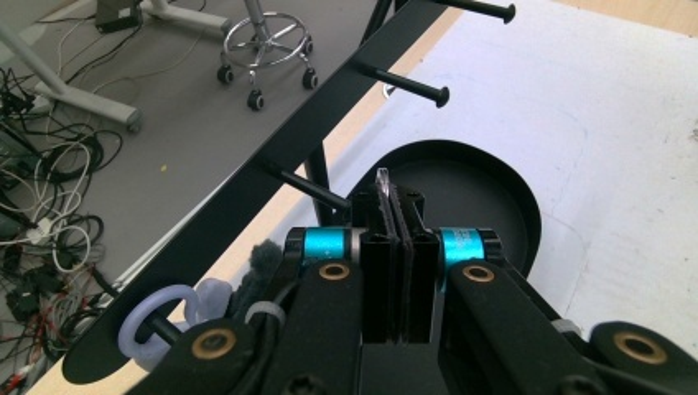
Please estimate how far pixel (249,229) lies from the black rack bar at (272,165).
22.8 centimetres
Quick one: depth of pixel (43,260)?
104.9 centimetres
What distance separates the black rack bar at (272,165) from the camera?
13.8 centimetres
Which is farther out, pixel (201,83) or pixel (249,229)?
Pixel (201,83)
quick q: pixel (558,168) under 15 centimetres from the cam? Answer yes or no.
No
